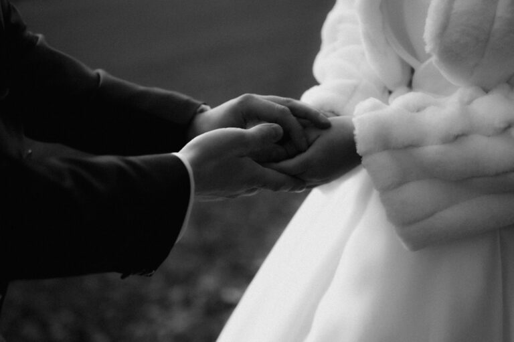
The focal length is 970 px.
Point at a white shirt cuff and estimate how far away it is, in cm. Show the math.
Location: (191, 195)
Edges: (177, 241), (187, 159)
Size in pixels = √((187 − 177)² + (241 − 159)²) = 83 px
Real size ≈ 11.0 cm
Depth = focal length × real size ÷ size in pixels = 970 × 11.0 ÷ 83 = 128.6 cm
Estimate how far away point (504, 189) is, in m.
1.315
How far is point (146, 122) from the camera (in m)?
1.566
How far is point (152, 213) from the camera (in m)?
1.252
